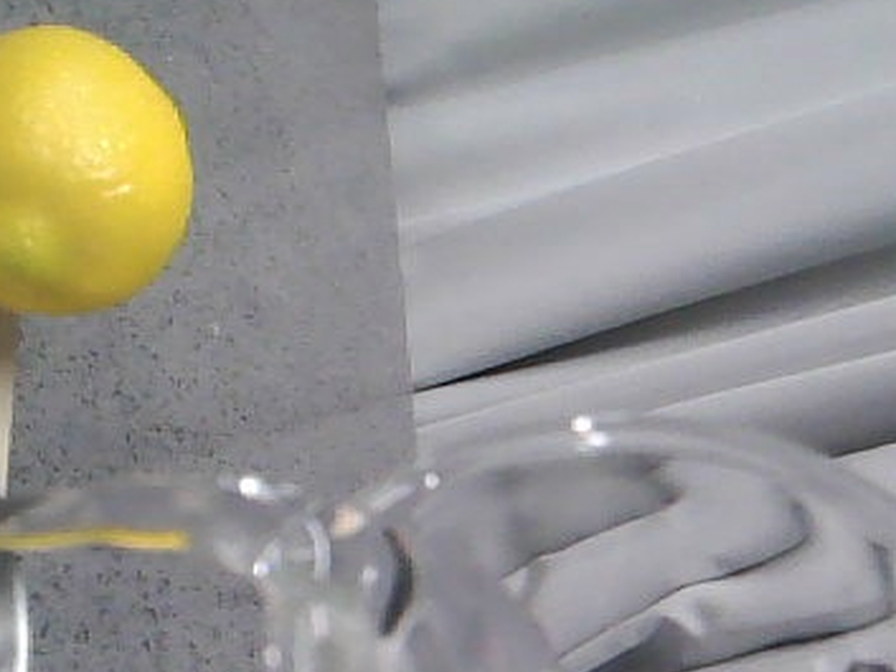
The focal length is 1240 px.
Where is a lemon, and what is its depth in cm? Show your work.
Location: (41, 145)
Opposite edges: (45, 26), (45, 313)
Size in the image = 313 - 26 = 287 px
Actual size ≈ 6.9 cm
Distance from the camera = focal length × actual size / size in the image = 1240 × 6.9 / 287 = 29.8 cm
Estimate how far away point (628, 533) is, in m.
0.129
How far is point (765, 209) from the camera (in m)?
0.653
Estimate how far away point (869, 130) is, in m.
0.647
